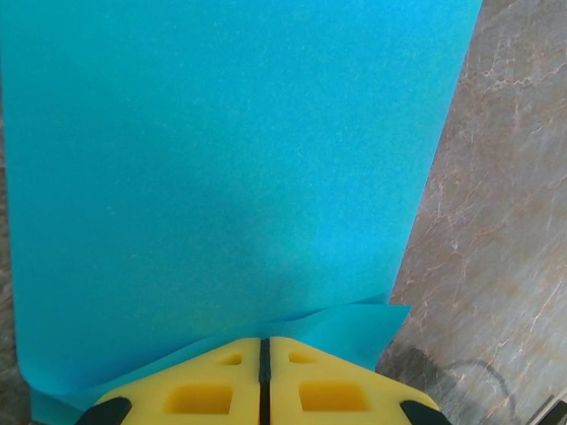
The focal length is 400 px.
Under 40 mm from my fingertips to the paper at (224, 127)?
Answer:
no
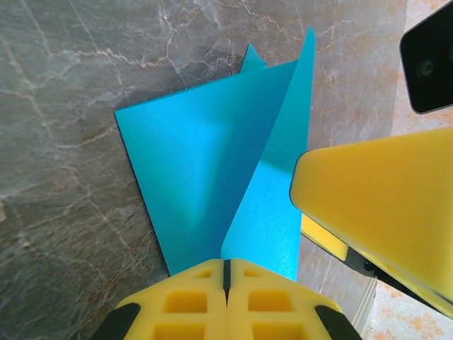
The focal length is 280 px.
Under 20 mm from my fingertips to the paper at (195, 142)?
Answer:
no
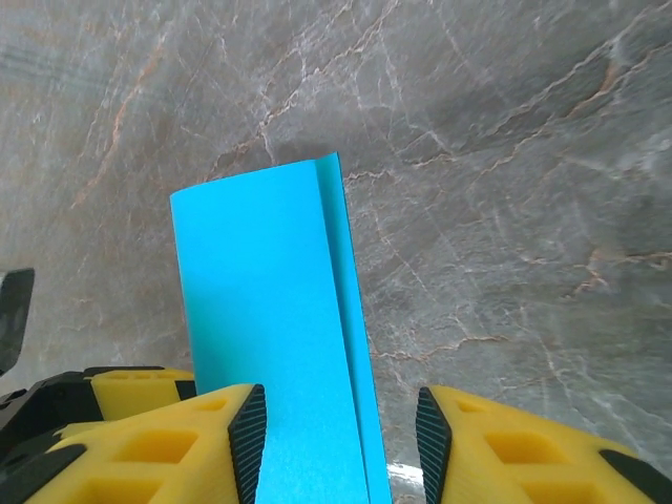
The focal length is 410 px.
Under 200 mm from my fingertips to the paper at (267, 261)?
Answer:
yes
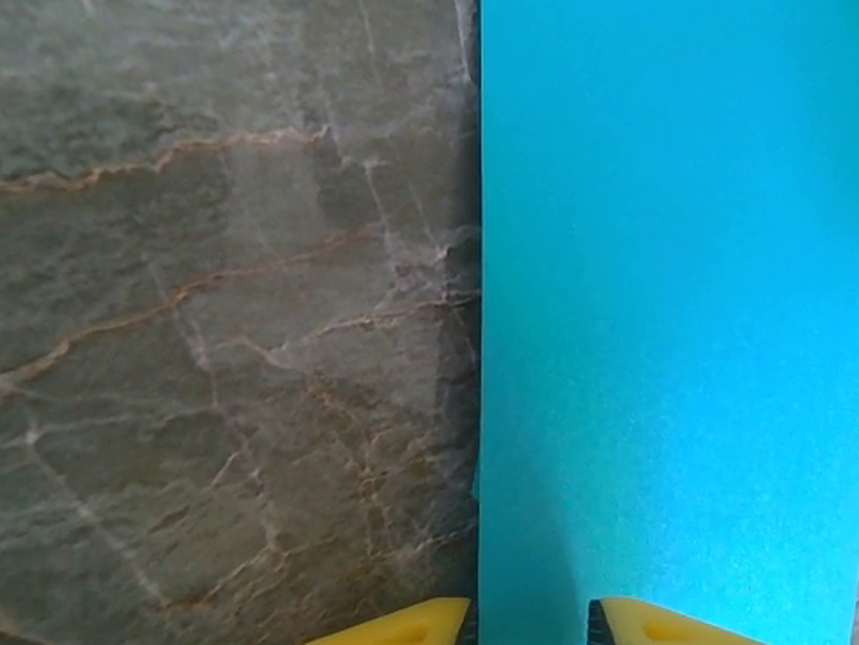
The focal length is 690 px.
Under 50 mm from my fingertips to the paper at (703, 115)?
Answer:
no
